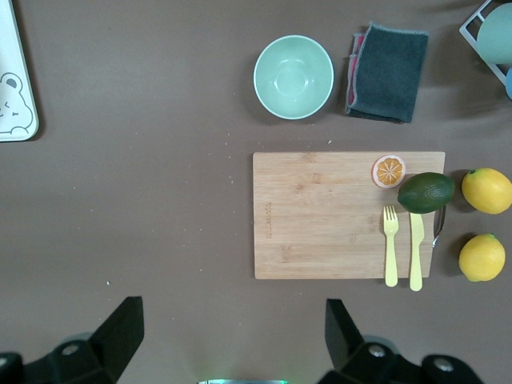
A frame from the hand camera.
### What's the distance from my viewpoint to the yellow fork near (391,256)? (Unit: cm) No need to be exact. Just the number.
57

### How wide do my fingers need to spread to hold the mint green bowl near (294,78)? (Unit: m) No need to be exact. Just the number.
0.12

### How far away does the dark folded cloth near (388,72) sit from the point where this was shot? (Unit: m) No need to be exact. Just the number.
0.49

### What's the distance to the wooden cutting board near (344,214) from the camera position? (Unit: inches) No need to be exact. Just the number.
22

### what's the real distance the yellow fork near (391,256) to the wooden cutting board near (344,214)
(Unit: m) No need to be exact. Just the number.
0.12

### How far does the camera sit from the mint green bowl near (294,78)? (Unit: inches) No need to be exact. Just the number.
20

